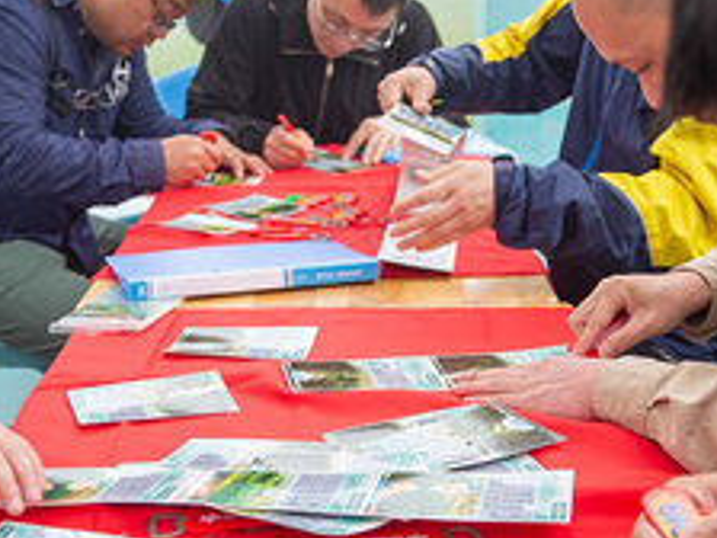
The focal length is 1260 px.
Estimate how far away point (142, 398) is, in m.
1.811
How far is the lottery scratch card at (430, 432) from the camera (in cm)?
163.9
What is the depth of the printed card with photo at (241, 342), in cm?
205.9
